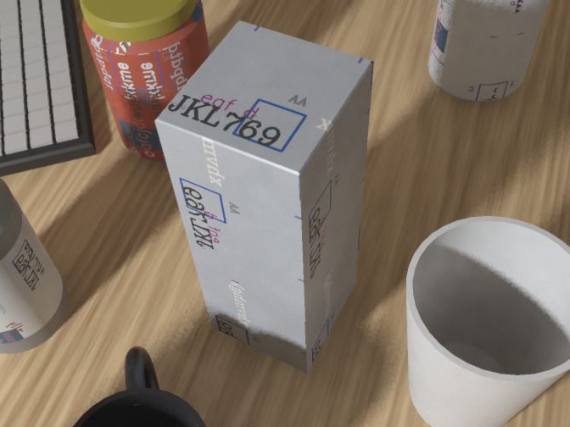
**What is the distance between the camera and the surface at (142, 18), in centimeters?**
The surface at (142, 18) sits about 41.4 centimeters away.

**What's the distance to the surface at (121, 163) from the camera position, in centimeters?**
The surface at (121, 163) sits about 51.6 centimeters away.

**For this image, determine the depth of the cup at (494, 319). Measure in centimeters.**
Maybe 39.0 centimeters.

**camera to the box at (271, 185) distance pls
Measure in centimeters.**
It's 27.6 centimeters away.

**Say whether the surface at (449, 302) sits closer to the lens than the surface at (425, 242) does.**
no

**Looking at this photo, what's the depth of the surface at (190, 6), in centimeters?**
Close to 43.0 centimeters.

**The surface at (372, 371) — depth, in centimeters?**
41.3 centimeters.

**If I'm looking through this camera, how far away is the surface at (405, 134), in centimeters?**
Maybe 52.1 centimeters.

